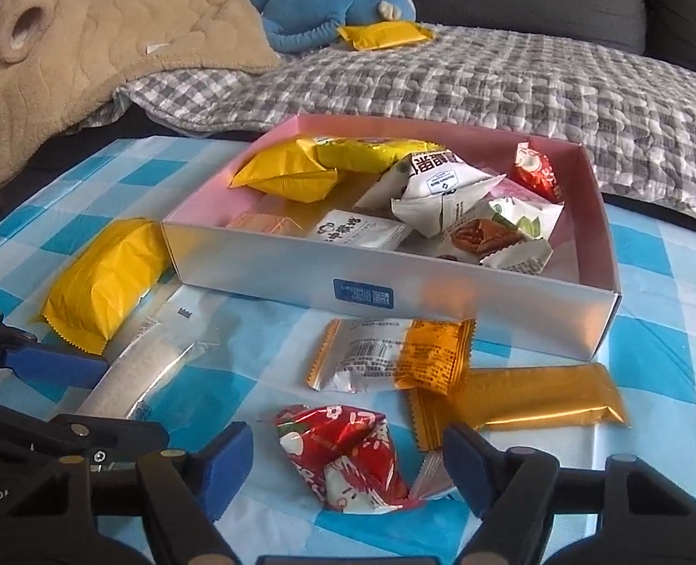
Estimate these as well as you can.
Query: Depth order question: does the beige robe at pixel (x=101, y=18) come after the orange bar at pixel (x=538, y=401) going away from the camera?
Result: Yes
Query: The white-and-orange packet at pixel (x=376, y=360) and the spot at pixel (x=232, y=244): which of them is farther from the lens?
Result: The spot at pixel (x=232, y=244) is deeper.
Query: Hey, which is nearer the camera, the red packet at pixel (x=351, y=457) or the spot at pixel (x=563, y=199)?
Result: Going with the red packet at pixel (x=351, y=457).
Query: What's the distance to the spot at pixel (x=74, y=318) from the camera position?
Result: Looks like 23.4 cm.
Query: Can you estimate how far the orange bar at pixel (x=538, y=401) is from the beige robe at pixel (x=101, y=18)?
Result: About 84.5 cm apart.
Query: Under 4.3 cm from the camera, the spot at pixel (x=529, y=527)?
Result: No
